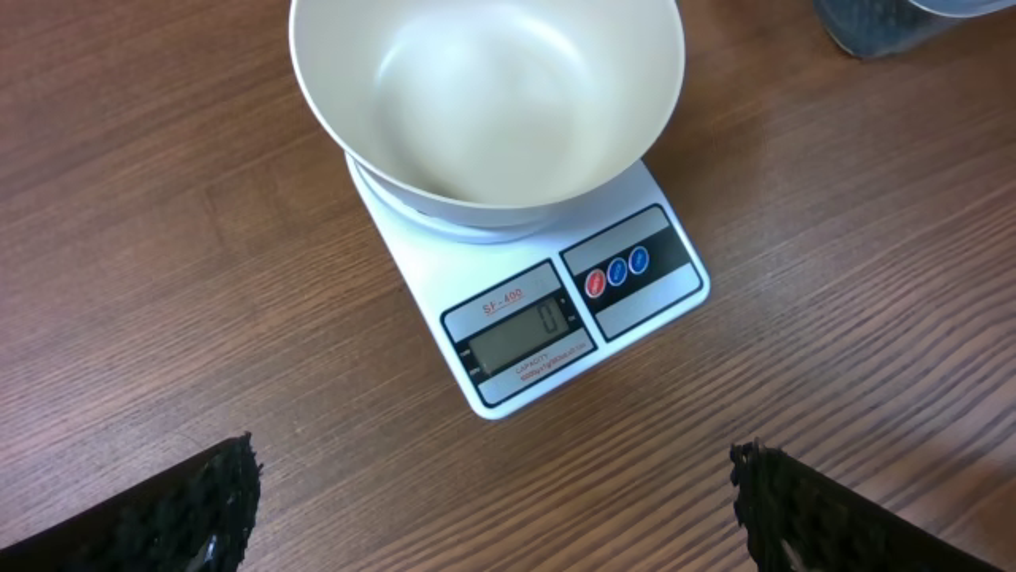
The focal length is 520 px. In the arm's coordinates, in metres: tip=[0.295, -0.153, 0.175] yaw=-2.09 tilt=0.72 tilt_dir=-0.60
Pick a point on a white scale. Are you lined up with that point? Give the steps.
White scale: at (545, 294)
Where the gripper would land if lowered vertically: (481, 440)
Error right in the image ≈ 0.032 m
Error up in the image ≈ 0.076 m
Image right, in the arm's axes = (cos(yaw), sin(yaw)) = (cos(-2.09), sin(-2.09)) = (-0.496, -0.868)
Image up, in the arm's axes = (-sin(yaw), cos(yaw)) = (0.868, -0.496)
Move = error right * image right + error up * image up = 0.032 * (-0.496, -0.868) + 0.076 * (0.868, -0.496) = (0.050, -0.065) m
Target = tip + move = (0.295, -0.153) + (0.050, -0.065) = (0.345, -0.218) m
Length of the move = sqrt(0.050^2 + (-0.065)^2) = 0.082 m
Lined up (within 0.02 m)? 0.082 >= 0.02, so no
